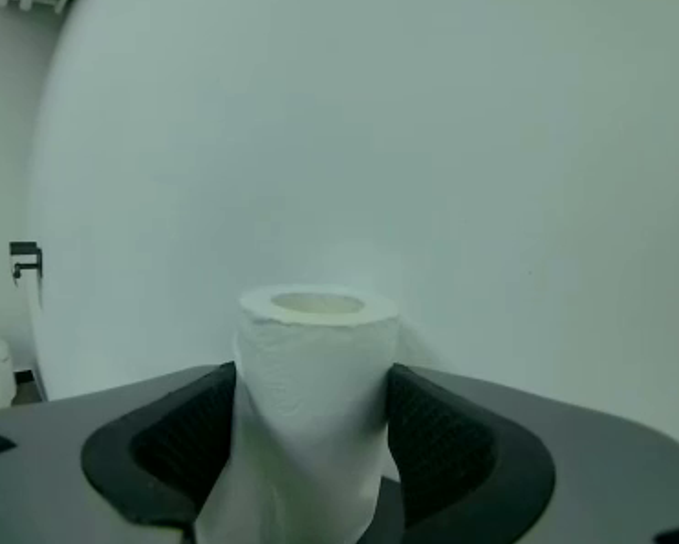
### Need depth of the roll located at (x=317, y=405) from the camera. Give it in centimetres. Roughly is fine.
That's 10 cm.

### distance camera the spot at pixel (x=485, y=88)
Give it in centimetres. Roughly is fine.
I'd estimate 10 cm.

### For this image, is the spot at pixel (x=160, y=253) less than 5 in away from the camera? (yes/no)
no

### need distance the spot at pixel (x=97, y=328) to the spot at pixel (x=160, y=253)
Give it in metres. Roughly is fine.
Around 0.17 m.

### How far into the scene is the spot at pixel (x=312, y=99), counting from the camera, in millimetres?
127 mm from the camera.

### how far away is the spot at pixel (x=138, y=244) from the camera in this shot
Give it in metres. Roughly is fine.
0.21 m, roughly.

